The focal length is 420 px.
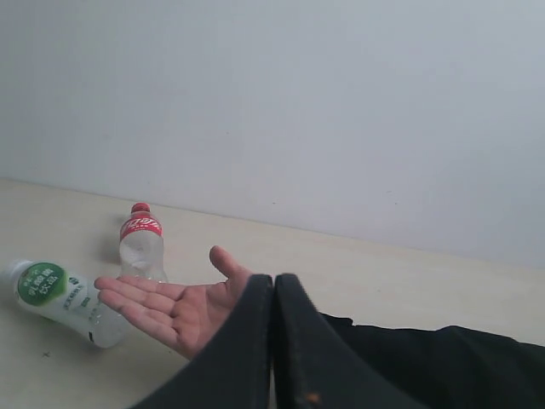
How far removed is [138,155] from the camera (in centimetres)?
80.9

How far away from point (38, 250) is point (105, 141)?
0.804ft

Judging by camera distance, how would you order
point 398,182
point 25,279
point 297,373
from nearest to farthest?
point 297,373, point 25,279, point 398,182

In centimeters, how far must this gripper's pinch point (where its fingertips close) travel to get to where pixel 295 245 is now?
62.8

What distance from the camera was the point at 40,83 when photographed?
783mm

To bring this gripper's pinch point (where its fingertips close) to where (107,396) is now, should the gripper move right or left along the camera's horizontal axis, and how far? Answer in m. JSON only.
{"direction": "left", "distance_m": 0.167}

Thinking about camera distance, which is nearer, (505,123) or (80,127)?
(505,123)

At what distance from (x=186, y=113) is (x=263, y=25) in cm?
20.7

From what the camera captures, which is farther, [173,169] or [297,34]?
[173,169]

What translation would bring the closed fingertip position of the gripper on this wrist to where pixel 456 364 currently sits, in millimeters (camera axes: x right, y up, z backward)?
(133, -95, -188)

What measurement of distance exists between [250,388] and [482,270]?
764 millimetres

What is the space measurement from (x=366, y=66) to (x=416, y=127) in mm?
130

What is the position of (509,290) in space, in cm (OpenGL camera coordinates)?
(38.1, -16.5, -67.7)

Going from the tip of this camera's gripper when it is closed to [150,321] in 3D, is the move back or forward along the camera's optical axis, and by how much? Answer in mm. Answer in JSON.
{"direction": "forward", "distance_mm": 242}

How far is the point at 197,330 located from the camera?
1.189 ft

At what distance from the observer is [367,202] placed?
75.9cm

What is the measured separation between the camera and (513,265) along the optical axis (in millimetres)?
753

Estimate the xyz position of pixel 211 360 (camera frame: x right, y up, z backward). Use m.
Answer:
(-0.010, -0.030, -0.074)

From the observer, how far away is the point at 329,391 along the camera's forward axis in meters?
0.065

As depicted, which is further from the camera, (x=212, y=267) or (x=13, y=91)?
(x=13, y=91)

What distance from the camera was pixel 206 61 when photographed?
709 mm

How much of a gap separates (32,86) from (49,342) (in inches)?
20.02

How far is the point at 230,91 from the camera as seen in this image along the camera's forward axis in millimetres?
723

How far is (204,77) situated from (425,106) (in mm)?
367

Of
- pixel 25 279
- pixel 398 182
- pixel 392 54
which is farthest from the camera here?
pixel 398 182

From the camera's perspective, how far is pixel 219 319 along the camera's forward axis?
0.368m

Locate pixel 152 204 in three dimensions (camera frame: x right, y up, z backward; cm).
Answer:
(-23.9, -3.3, -84.2)
